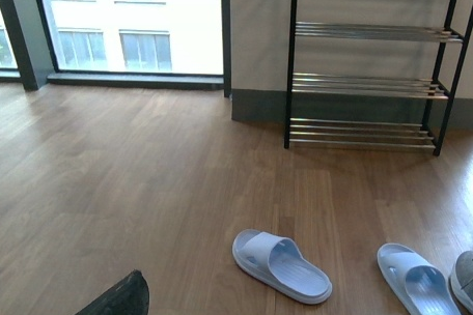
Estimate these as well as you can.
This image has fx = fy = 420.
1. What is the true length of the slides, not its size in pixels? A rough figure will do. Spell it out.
twenty-three centimetres
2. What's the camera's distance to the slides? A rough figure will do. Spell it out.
eighty-two centimetres
